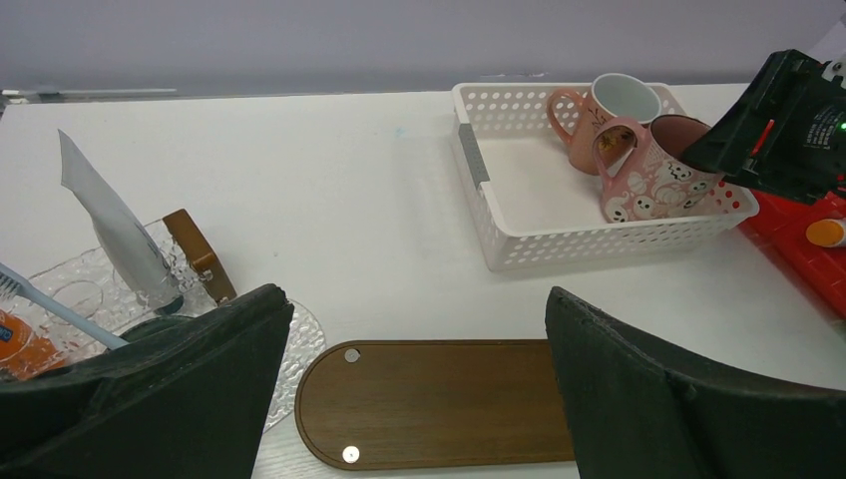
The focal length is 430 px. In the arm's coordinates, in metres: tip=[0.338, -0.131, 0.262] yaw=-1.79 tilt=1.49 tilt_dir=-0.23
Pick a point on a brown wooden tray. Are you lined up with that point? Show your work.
Brown wooden tray: pixel (409, 404)
Going straight down, the gripper lands at: (384, 429)
Gap right in the image ~ 0.018 m
Gap up in the image ~ 0.019 m
Image right, in the arm's axes = (cos(yaw), sin(yaw)) = (cos(-1.79), sin(-1.79)) = (-0.217, -0.976)
Image up, in the arm's axes = (-sin(yaw), cos(yaw)) = (0.976, -0.217)
Move = gap right * image right + gap up * image up = 0.018 * (-0.217, -0.976) + 0.019 * (0.976, -0.217) = (0.015, -0.022) m
Target = tip + move = (0.338, -0.131) + (0.015, -0.022) = (0.353, -0.153) m
Distance to move = sqrt(0.015**2 + (-0.022)**2) = 0.027 m
Lined up (within 0.02 m)? 0.027 >= 0.02, so no
